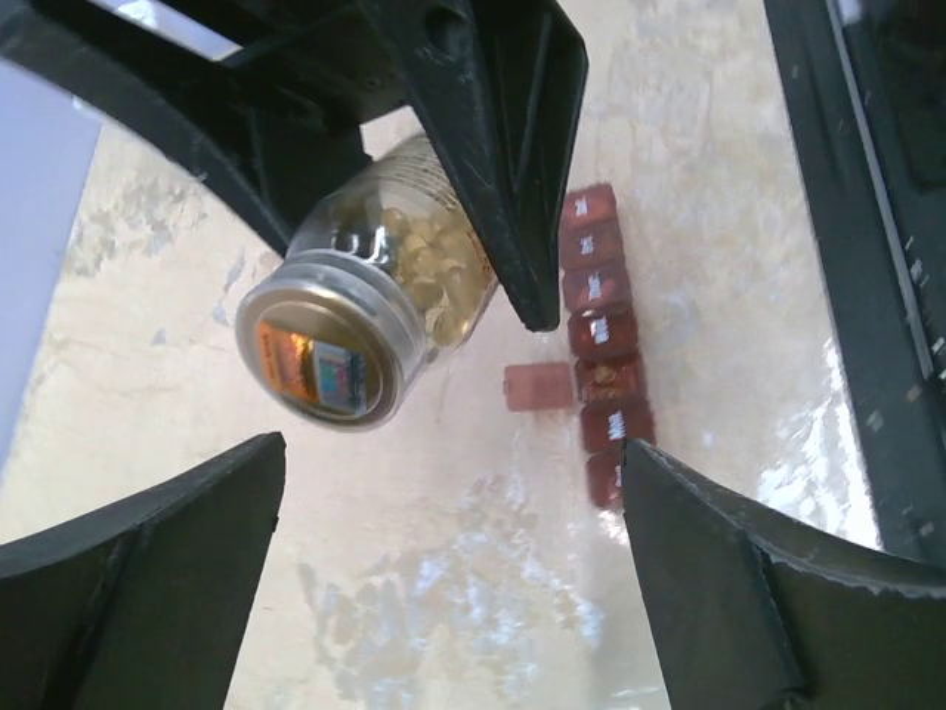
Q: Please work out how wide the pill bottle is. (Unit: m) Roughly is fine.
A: 0.04m
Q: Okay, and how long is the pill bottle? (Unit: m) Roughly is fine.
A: 0.06m
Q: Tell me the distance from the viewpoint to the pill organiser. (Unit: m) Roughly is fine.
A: 0.33m
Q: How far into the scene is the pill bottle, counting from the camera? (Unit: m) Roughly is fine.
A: 0.12m
